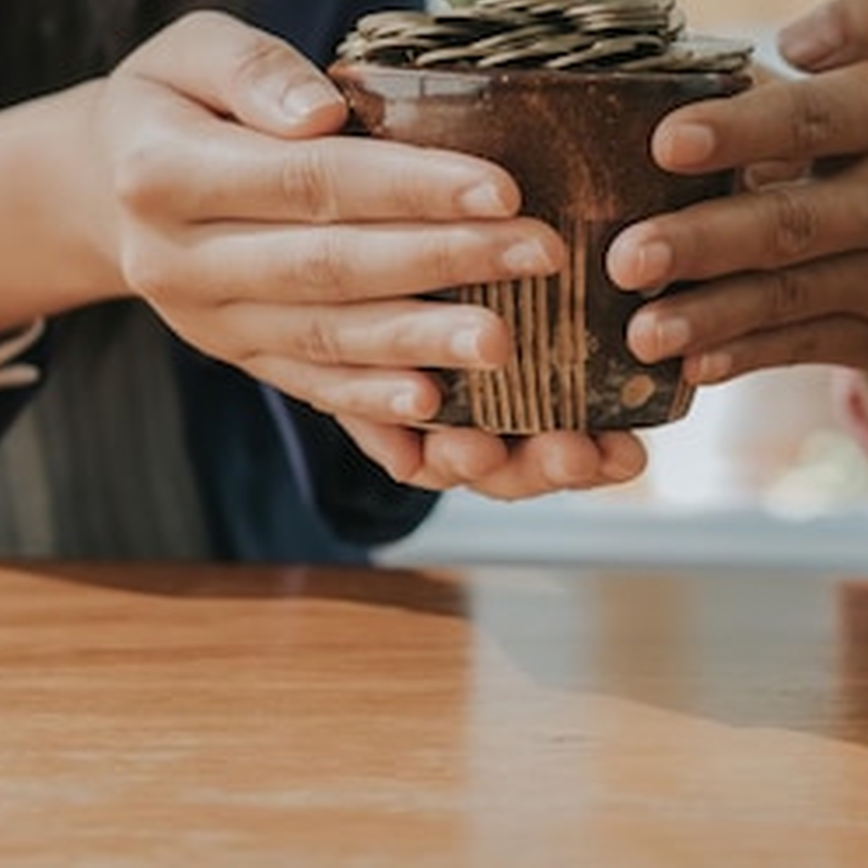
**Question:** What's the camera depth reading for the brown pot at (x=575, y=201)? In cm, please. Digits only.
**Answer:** 101.6

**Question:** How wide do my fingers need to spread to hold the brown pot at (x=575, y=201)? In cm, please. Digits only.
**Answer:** 10.1

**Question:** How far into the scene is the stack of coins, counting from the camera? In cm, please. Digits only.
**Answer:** 101.0

